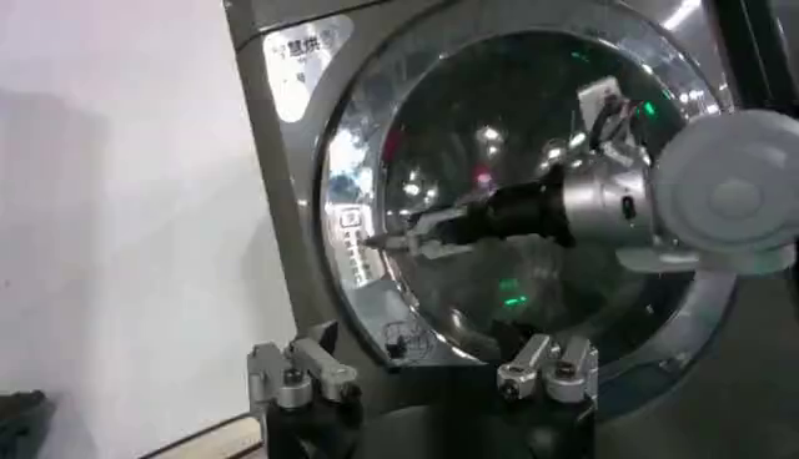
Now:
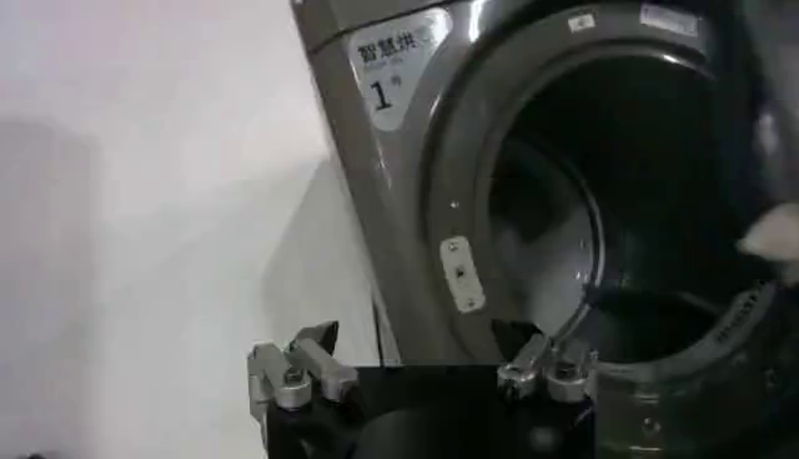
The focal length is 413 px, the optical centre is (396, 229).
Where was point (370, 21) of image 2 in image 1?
[282, 25]
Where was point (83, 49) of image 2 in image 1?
[95, 30]
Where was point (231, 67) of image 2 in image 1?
[227, 54]
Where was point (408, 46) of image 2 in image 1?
[313, 48]
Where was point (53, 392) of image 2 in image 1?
[51, 339]
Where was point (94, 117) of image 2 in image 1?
[101, 94]
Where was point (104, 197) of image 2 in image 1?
[105, 168]
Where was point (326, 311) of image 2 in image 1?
hidden
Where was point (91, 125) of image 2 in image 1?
[98, 101]
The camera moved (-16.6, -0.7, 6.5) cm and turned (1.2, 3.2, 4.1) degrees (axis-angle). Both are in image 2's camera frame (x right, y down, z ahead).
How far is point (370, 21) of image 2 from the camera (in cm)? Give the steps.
Match in image 1: (282, 25)
Lens distortion: small
Corrected for the turn = (282, 25) rotated by (-1.2, -3.2, -4.1) degrees = (244, 42)
Shift in x = 244 - 370 = -126 px
Pixels from centre = 244 - 396 = -152 px
Depth = (focal length * move right - pixels from centre * move ahead) / shift = (413 * (-16.6) - (-152) * 6.5) / (-126) = (-6855.8 - (-988)) / (-126) = -5867.8 / (-126) = 46.6 cm
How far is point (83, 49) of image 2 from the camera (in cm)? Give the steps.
Match in image 1: (95, 30)
Lens distortion: small
Corrected for the turn = (95, 30) rotated by (-1.2, -3.2, -4.1) degrees = (47, 55)
Shift in x = 47 - 83 = -36 px
Pixels from centre = 47 - 396 = -349 px
Depth = (focal length * move right - pixels from centre * move ahead) / shift = (413 * (-16.6) - (-349) * 6.5) / (-36) = (-6855.8 - (-2268.5)) / (-36) = -4587.3 / (-36) = 127.4 cm
